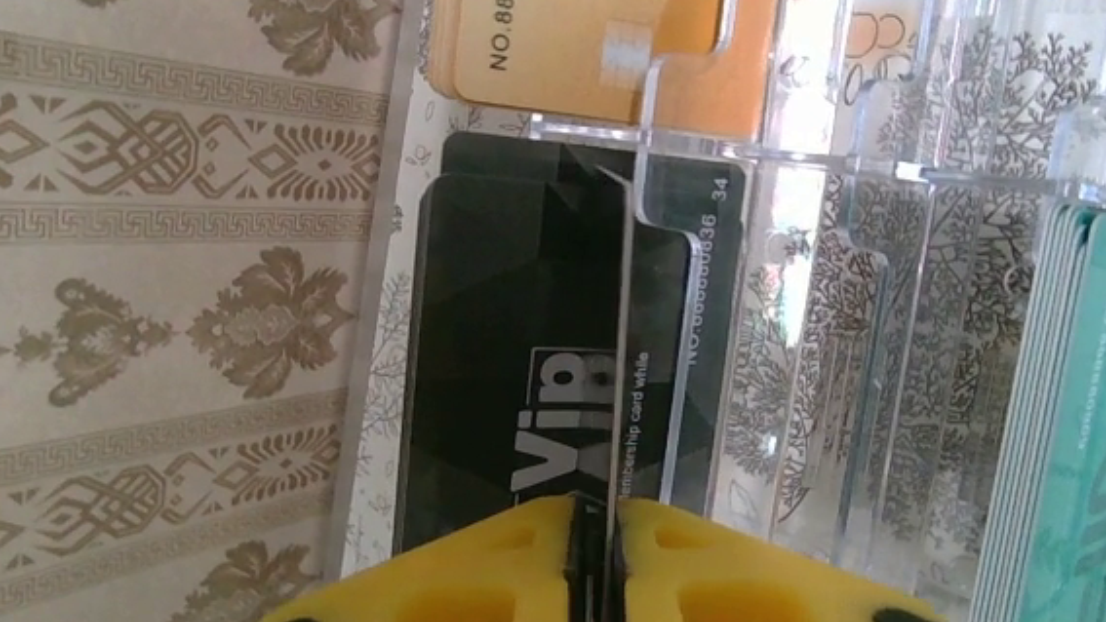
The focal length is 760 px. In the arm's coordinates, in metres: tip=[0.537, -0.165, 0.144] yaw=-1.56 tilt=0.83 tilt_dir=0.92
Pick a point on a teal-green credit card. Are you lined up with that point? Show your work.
Teal-green credit card: pixel (1097, 480)
Spot straight below the gripper: (918, 400)
Error right in the image ≈ 0.040 m
Error up in the image ≈ -0.005 m
Image right, in the arm's axes = (cos(yaw), sin(yaw)) = (cos(-1.56), sin(-1.56)) = (0.011, -1.000)
Image up, in the arm's axes = (-sin(yaw), cos(yaw)) = (1.000, 0.011)
Move = error right × image right + error up × image up = 0.040 × (0.011, -1.000) + (-0.005) × (1.000, 0.011) = (-0.005, -0.040) m
New position = tip + move = (0.537, -0.165) + (-0.005, -0.040) = (0.532, -0.205) m
Distance to move = √((-0.005)² + (-0.040)²) = 0.040 m
Lined up (within 0.02 m)? 0.040 ≥ 0.02, so no
